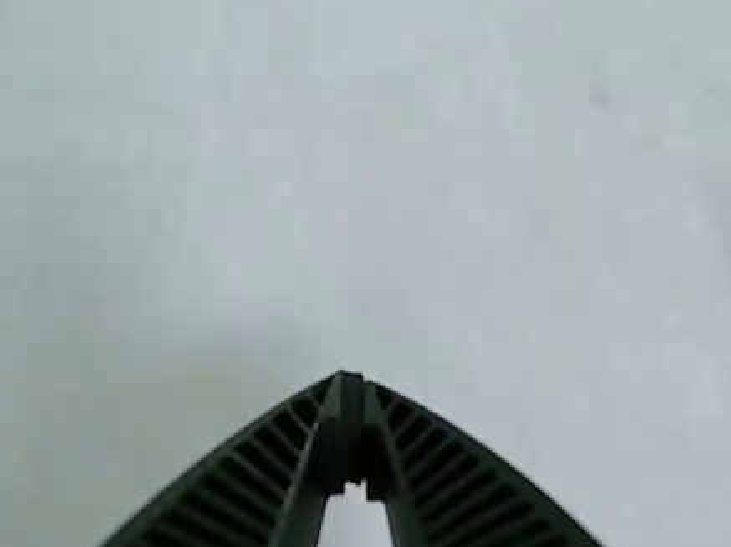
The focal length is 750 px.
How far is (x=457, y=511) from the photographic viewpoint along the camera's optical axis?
96mm

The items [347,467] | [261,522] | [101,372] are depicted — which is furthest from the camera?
[101,372]

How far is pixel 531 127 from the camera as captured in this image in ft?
0.666

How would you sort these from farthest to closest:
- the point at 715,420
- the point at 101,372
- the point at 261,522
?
the point at 101,372 > the point at 715,420 > the point at 261,522

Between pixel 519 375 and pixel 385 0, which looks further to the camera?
pixel 385 0

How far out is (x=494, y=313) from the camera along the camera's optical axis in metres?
0.186

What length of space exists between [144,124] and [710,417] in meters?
0.172

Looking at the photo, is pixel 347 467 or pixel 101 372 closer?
pixel 347 467

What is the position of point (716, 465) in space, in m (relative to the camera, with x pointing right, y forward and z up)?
(0.078, 0.163, -0.043)

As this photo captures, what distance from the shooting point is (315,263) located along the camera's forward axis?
20.0cm

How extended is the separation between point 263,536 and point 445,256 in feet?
0.365

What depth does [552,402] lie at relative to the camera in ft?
0.574

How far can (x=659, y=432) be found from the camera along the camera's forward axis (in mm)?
168

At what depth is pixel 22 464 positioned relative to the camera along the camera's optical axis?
0.635 ft

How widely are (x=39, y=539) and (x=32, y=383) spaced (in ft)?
0.130

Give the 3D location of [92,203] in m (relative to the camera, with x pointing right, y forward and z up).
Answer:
(-0.077, 0.219, 0.020)

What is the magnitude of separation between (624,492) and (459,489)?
82mm

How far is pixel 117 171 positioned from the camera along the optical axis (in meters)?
0.222

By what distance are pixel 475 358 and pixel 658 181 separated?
0.216 ft

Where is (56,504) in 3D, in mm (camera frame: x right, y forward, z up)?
(-75, 188, -56)

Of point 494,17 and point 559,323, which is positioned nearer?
point 559,323

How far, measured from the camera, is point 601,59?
0.207m

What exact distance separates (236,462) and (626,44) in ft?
0.536
